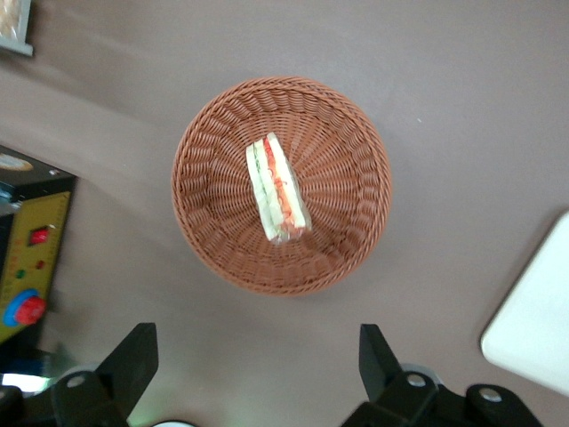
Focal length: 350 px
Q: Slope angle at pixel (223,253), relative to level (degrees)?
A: 58
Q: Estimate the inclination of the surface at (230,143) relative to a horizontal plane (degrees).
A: 2
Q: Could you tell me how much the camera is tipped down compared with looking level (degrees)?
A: 77
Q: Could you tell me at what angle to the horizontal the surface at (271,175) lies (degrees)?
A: 47
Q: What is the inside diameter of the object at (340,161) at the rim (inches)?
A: 10.8
